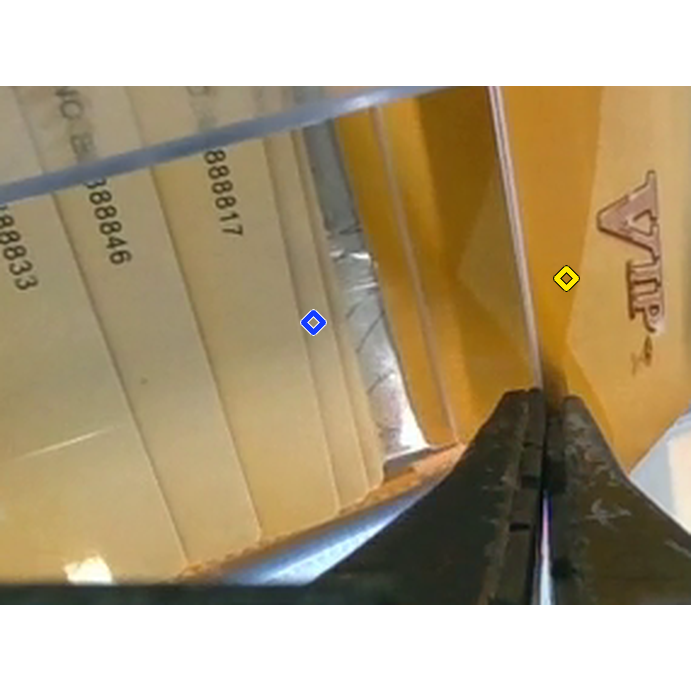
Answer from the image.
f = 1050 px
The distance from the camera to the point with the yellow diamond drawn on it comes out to 0.139 m.
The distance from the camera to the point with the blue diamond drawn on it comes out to 0.163 m.
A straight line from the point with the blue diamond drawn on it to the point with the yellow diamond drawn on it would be 0.042 m long.
